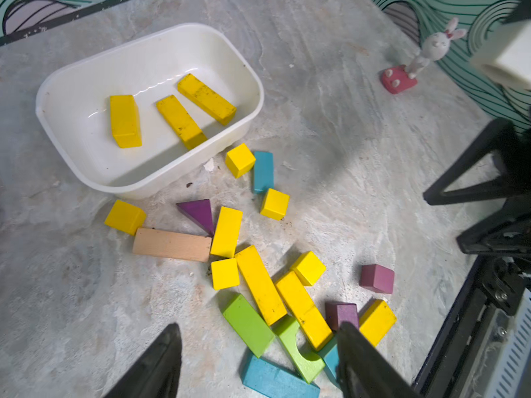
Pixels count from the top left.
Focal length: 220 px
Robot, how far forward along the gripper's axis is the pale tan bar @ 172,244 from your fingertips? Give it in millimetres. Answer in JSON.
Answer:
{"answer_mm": 159}
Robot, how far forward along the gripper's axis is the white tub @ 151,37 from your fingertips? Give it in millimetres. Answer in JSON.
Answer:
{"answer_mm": 288}
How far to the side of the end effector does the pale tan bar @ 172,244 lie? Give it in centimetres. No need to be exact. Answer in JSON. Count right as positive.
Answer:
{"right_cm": -10}
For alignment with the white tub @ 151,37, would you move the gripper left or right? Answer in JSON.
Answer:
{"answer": "left"}
